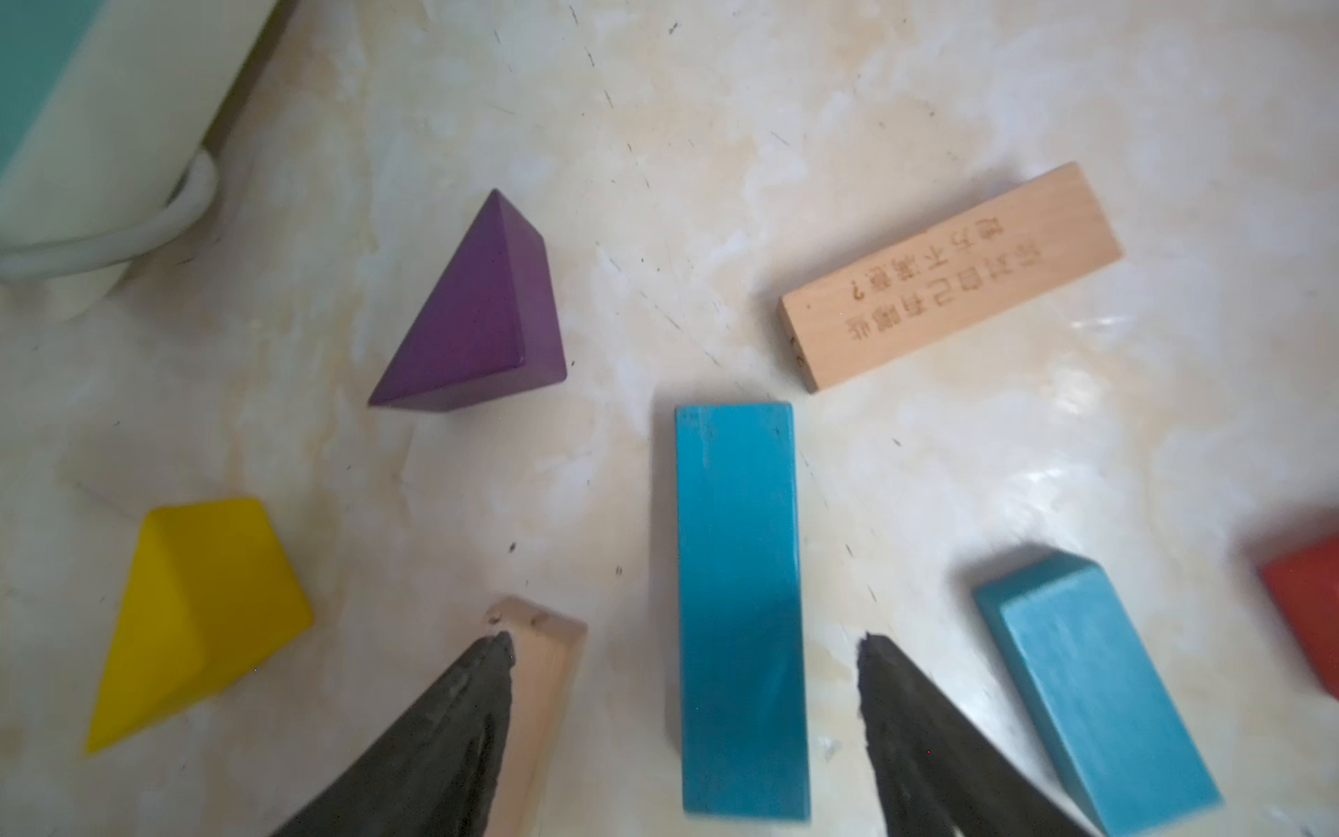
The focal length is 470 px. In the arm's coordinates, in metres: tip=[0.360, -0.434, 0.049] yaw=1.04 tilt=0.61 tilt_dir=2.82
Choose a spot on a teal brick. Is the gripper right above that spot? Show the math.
Teal brick: at (738, 610)
Spot straight below the gripper: (681, 643)
Offset right in the image ≈ 0.013 m
Offset up in the image ≈ 0.008 m
Image right, in the arm's axes = (cos(yaw), sin(yaw)) = (cos(1.04), sin(1.04)) = (0.506, 0.862)
Image up, in the arm's axes = (-sin(yaw), cos(yaw)) = (-0.862, 0.506)
Move = offset right × image right + offset up × image up = 0.013 × (0.506, 0.862) + 0.008 × (-0.862, 0.506) = (0.000, 0.015) m
Goal = tip + move = (0.360, -0.434) + (0.000, 0.015) = (0.360, -0.419) m
Distance to move = √(0.000² + 0.015²) = 0.015 m
Lined up (within 0.02 m)? 0.015 < 0.02, so yes
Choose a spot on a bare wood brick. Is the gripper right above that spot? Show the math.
Bare wood brick: at (545, 709)
Spot straight below the gripper: (681, 643)
Offset right in the image ≈ -0.033 m
Offset up in the image ≈ -0.016 m
Image right, in the arm's axes = (cos(yaw), sin(yaw)) = (cos(1.04), sin(1.04)) = (0.506, 0.862)
Image up, in the arm's axes = (-sin(yaw), cos(yaw)) = (-0.862, 0.506)
Move = offset right × image right + offset up × image up = -0.033 × (0.506, 0.862) + (-0.016) × (-0.862, 0.506) = (-0.003, -0.037) m
Goal = tip + move = (0.360, -0.434) + (-0.003, -0.037) = (0.357, -0.471) m
Distance to move = √((-0.003)² + (-0.037)²) = 0.037 m
Lined up (within 0.02 m)? 0.037 ≥ 0.02, so no
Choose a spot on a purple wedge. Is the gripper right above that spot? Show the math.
Purple wedge: at (477, 318)
Spot straight below the gripper: (681, 643)
Offset right in the image ≈ -0.044 m
Offset up in the image ≈ 0.069 m
Image right, in the arm's axes = (cos(yaw), sin(yaw)) = (cos(1.04), sin(1.04)) = (0.506, 0.862)
Image up, in the arm's axes = (-sin(yaw), cos(yaw)) = (-0.862, 0.506)
Move = offset right × image right + offset up × image up = -0.044 × (0.506, 0.862) + 0.069 × (-0.862, 0.506) = (-0.082, -0.003) m
Goal = tip + move = (0.360, -0.434) + (-0.082, -0.003) = (0.278, -0.437) m
Distance to move = √((-0.082)² + (-0.003)²) = 0.082 m
Lined up (within 0.02 m)? 0.082 ≥ 0.02, so no
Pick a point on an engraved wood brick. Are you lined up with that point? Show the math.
Engraved wood brick: at (950, 277)
Spot straight below the gripper: (681, 643)
Offset right in the image ≈ 0.063 m
Offset up in the image ≈ 0.078 m
Image right, in the arm's axes = (cos(yaw), sin(yaw)) = (cos(1.04), sin(1.04)) = (0.506, 0.862)
Image up, in the arm's axes = (-sin(yaw), cos(yaw)) = (-0.862, 0.506)
Move = offset right × image right + offset up × image up = 0.063 × (0.506, 0.862) + 0.078 × (-0.862, 0.506) = (-0.035, 0.094) m
Goal = tip + move = (0.360, -0.434) + (-0.035, 0.094) = (0.325, -0.340) m
Distance to move = √((-0.035)² + 0.094²) = 0.100 m
Lined up (within 0.02 m)? 0.100 ≥ 0.02, so no
